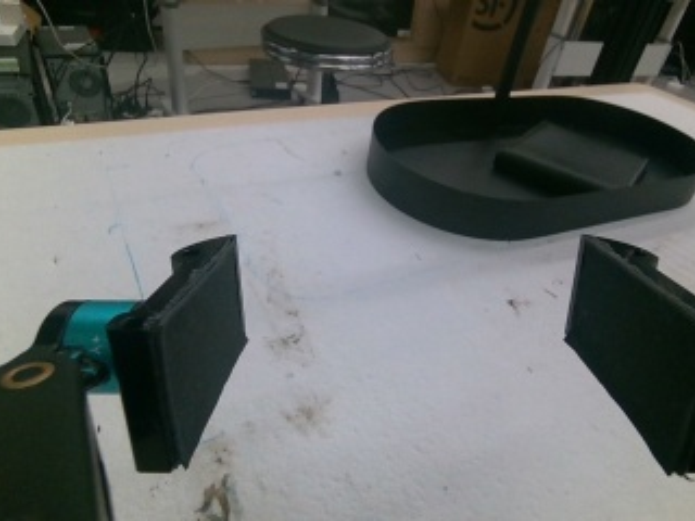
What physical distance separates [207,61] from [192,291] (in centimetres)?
247.7

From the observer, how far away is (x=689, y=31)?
3111 millimetres

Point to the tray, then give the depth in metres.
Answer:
[426,200], 0.289 metres

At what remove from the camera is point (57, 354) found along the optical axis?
0.224ft

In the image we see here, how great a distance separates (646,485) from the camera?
0.569 ft

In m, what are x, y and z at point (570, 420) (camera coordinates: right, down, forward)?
(0.094, 0.067, 0.194)

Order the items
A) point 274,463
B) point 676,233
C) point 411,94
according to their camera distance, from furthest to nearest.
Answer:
point 411,94 > point 676,233 > point 274,463

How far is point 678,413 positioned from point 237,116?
38.6 centimetres

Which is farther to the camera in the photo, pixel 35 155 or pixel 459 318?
pixel 35 155

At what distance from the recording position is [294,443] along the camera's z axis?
0.174 meters

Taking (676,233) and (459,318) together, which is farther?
(676,233)

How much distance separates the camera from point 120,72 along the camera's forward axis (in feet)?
6.601

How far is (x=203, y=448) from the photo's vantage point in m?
0.170

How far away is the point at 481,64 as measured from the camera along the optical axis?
248.0 centimetres

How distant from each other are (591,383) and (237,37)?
69.89 inches

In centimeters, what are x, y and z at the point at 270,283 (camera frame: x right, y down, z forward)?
(-3.9, 1.2, 24.2)

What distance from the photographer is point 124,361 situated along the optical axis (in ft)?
0.231

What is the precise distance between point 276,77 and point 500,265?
84.81 inches
